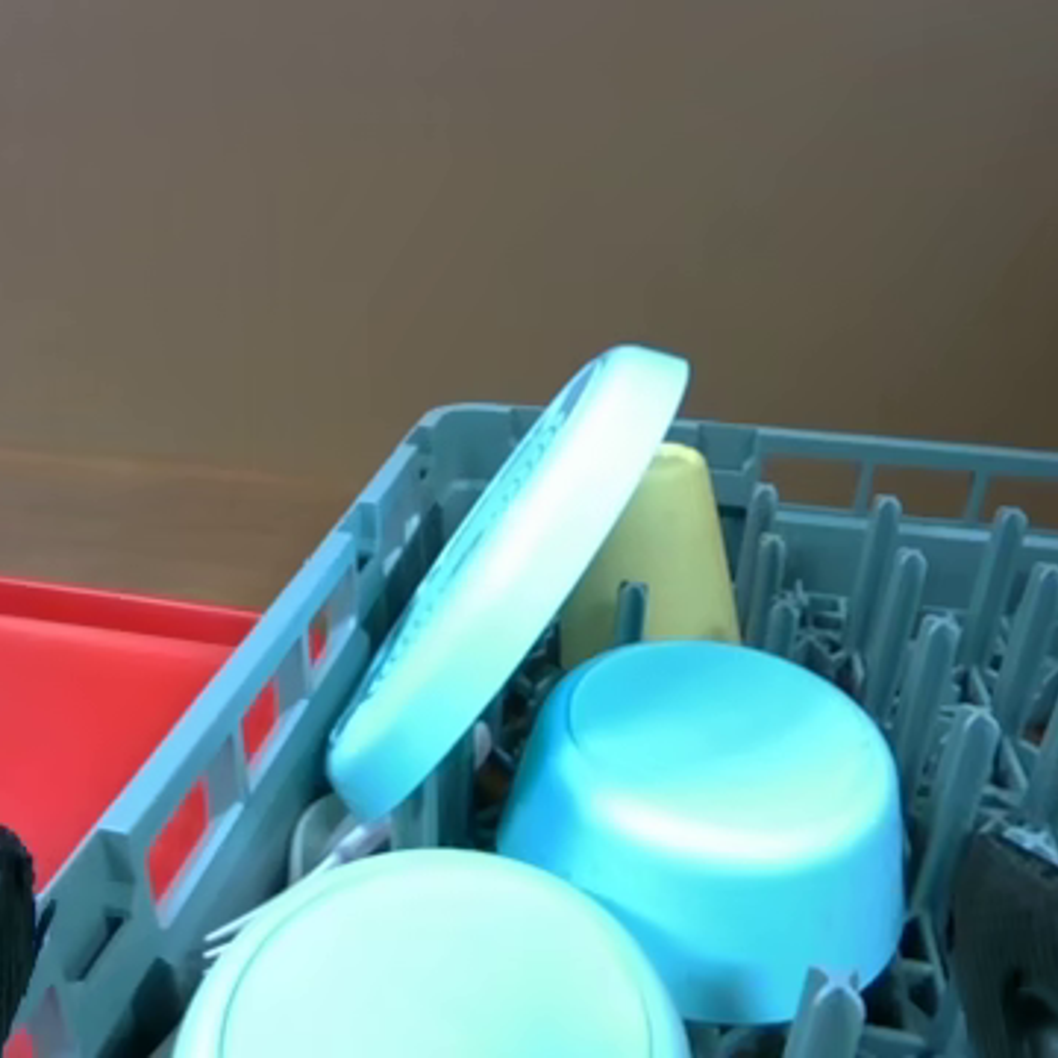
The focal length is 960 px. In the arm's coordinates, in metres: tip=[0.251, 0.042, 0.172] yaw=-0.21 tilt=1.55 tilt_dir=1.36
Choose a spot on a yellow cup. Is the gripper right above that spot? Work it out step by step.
Yellow cup: at (674, 545)
Where the gripper would land: below the image
Gap right in the image ≈ 0.070 m
Gap up in the image ≈ 0.247 m
Image right, in the arm's axes = (cos(yaw), sin(yaw)) = (cos(-0.21), sin(-0.21)) = (0.978, -0.208)
Image up, in the arm's axes = (-sin(yaw), cos(yaw)) = (0.208, 0.978)
Move = gap right * image right + gap up * image up = 0.070 * (0.978, -0.208) + 0.247 * (0.208, 0.978) = (0.120, 0.227) m
Goal = tip + move = (0.251, 0.042) + (0.120, 0.227) = (0.371, 0.269) m
Length of the move = sqrt(0.120^2 + 0.227^2) = 0.257 m
Lined up (within 0.02 m)? 0.257 >= 0.02, so no
